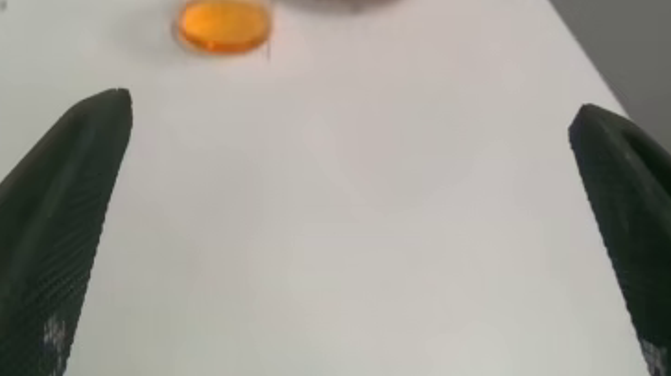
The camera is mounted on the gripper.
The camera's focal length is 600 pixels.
Prompt: Camera distance of pixel x=35, y=316?
Response: ~3.2 inches.

Prompt: For this image, determine the depth of pixel x=338, y=104.
Response: ~15.8 inches.

Prompt: between pixel x=443, y=61 and pixel x=65, y=260 which is further from camera
Response: Pixel x=443, y=61.

Prompt: Distance between pixel x=365, y=152 and pixel x=535, y=141 please
Response: ~4.6 inches.

Prompt: Could you tell me how far apart pixel x=65, y=260 and pixel x=489, y=196 really are?
Response: ~11.9 inches.

Prompt: In this photo, does pixel x=535, y=141 lie less than 11 inches from the point the shot was taken from?
Response: No.

Prompt: Give me the depth of pixel x=365, y=152.
Response: ~14.7 inches.

Prompt: How far into the scene is pixel x=489, y=196, counting from the camera?
Response: ~14.2 inches.

